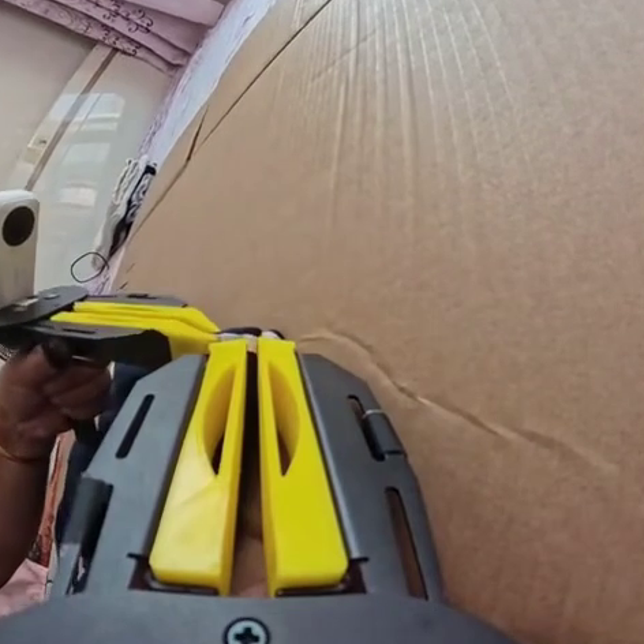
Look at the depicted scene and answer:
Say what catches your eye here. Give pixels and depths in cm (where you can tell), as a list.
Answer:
- shirt (71, 470)
- cardboard (573, 197): 11.5 cm

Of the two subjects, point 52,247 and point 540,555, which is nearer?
point 540,555

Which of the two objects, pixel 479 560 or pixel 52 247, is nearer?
pixel 479 560

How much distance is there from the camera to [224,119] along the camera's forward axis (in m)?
0.571

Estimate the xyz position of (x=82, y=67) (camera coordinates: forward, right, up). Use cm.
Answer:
(182.3, -144.0, 167.7)

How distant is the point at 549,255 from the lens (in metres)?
0.118

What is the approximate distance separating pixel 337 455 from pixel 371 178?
0.564ft

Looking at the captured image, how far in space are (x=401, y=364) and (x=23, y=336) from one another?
205 millimetres

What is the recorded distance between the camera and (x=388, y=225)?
0.188 m

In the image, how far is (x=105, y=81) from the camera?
6.203ft

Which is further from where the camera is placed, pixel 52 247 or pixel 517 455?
pixel 52 247

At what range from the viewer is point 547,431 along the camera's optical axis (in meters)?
0.101

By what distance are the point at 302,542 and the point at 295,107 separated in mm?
374

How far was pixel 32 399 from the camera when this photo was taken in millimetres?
197

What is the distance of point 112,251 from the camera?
1361mm

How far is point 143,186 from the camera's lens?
1.282 metres

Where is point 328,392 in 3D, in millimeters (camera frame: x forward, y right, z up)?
(98, 2, -18)

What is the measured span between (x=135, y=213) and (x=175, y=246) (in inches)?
35.01
